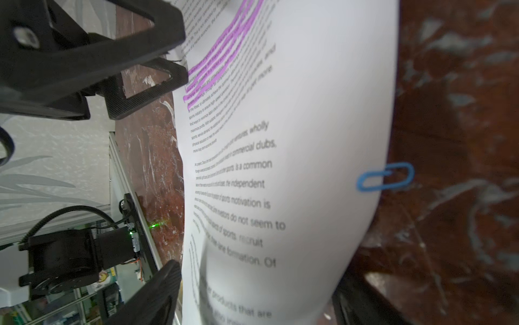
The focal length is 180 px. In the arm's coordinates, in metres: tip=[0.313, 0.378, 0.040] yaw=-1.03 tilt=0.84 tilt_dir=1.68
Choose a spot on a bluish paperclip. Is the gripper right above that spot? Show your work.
Bluish paperclip: pixel (399, 165)
Going straight down, the gripper lands at: (289, 243)
Error right in the picture: about 0.050 m
Error up in the picture: about 0.053 m
Picture right, in the arm's axes = (cos(yaw), sin(yaw)) = (cos(-1.03), sin(-1.03)) = (0.515, -0.857)
Picture up, in the arm's axes = (-sin(yaw), cos(yaw)) = (0.857, 0.515)
Move = error right * picture right + error up * picture up = 0.050 * (0.515, -0.857) + 0.053 * (0.857, 0.515) = (0.071, -0.016) m
Goal = tip + move = (0.313, 0.378) + (0.071, -0.016) = (0.384, 0.362) m
Length of the move = sqrt(0.071^2 + (-0.016)^2) = 0.073 m
Lined up (within 0.02 m)? 0.073 >= 0.02, so no
